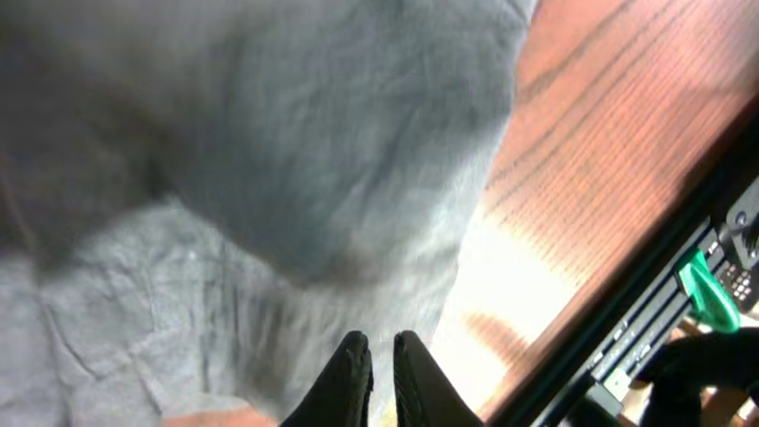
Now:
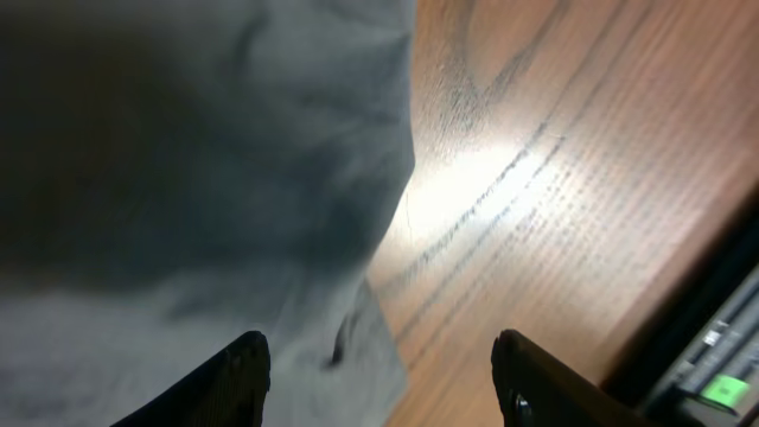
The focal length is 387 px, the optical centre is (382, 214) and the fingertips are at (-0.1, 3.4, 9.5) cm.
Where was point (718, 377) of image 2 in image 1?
[615, 370]
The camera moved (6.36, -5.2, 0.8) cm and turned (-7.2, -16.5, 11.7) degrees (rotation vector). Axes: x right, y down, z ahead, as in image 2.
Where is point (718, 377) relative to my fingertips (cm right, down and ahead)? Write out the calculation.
Match in image 1: (615, 370)
Lens distortion: small
Corrected for the turn = (615, 370) rotated by (7.2, 16.5, -11.7) degrees = (821, 276)
Disparity in x = 821 − 718 = 103 px
Pixels from centre = 821 − 382 = 439 px
Depth = (focal length × move right − pixels from centre × move ahead) ÷ disparity = (387 × 6.36 − 439 × 0.8) ÷ 103 = (2461.32 − 351.2) ÷ 103 = 2110.12 ÷ 103 = 20.5 cm
Right of the camera ≈ 18.0 cm
Down from the camera ≈ 8.8 cm
From the fingertips = (right, down, depth) − fingertips = (18.0, 8.8, 20.5) − (-0.1, 3.4, 9.5) = (18.1, 5.4, 11.0) cm
Between the fingers? no
